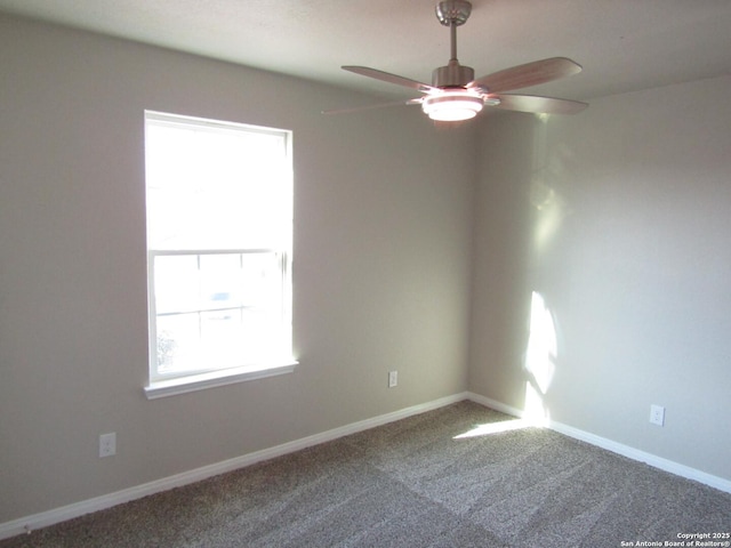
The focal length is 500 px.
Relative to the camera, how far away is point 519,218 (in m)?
3.81

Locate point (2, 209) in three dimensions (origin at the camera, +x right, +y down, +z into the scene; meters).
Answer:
(-1.61, -0.29, 2.21)

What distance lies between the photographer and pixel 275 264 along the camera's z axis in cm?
316

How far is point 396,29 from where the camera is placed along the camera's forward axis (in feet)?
7.15

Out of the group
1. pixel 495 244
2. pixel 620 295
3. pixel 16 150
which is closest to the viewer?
pixel 16 150

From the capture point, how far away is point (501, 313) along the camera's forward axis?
4.00m

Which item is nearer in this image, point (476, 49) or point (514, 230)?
point (476, 49)

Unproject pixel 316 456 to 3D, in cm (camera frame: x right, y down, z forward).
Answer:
(-31, 115, 314)

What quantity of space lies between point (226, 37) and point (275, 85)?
60 cm

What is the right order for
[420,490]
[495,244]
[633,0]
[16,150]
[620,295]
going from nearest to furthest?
[633,0] < [16,150] < [420,490] < [620,295] < [495,244]

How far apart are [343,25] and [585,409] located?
2922 mm

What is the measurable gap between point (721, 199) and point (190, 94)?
3.00 metres

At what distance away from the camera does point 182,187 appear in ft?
9.11

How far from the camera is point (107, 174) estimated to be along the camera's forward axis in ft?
8.03

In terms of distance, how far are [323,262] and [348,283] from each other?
26cm

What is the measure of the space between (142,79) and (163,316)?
124cm

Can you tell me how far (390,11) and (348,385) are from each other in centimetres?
236

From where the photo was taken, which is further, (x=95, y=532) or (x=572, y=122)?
(x=572, y=122)

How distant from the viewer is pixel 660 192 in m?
3.06

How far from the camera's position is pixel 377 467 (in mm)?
3031

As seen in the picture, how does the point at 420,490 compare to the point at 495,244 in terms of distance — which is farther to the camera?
the point at 495,244

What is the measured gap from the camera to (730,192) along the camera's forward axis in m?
2.80

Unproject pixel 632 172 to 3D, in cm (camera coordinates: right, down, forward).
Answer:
(170, -64, 319)
